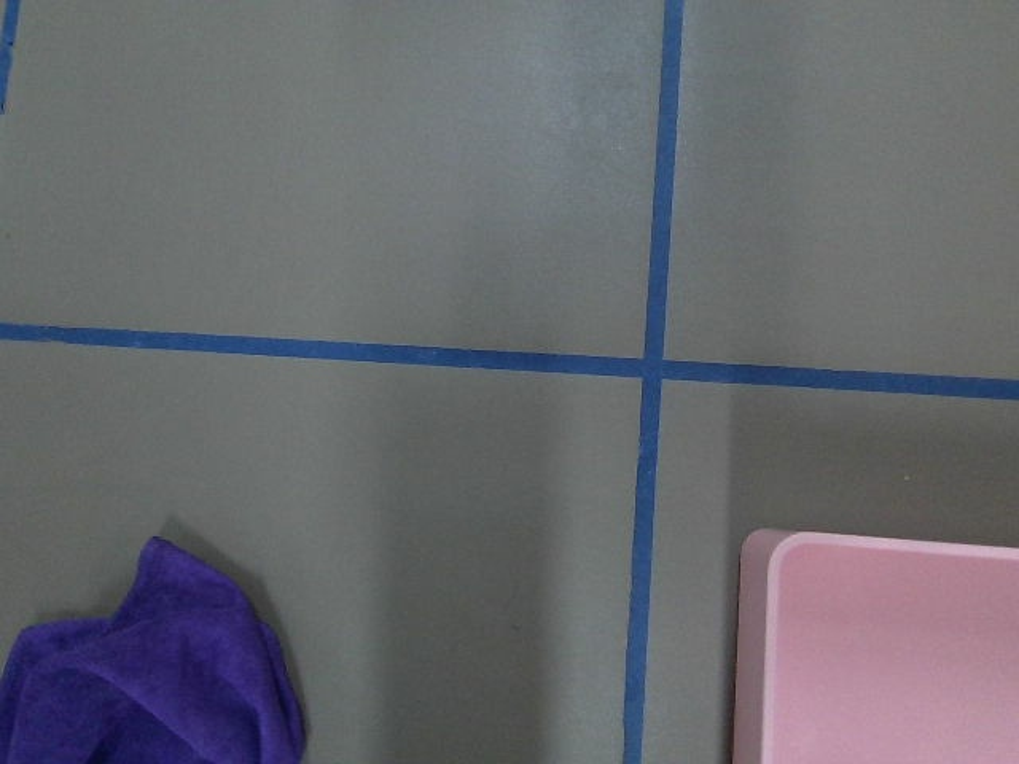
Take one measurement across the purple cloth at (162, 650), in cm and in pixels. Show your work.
Actual span ≈ 15.4 cm
Endpoints: (13, 650), (281, 650)
Span in the image = 281 - 13 = 268 px
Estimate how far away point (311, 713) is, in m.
0.394
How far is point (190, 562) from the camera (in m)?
0.393
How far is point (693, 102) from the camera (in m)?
0.397
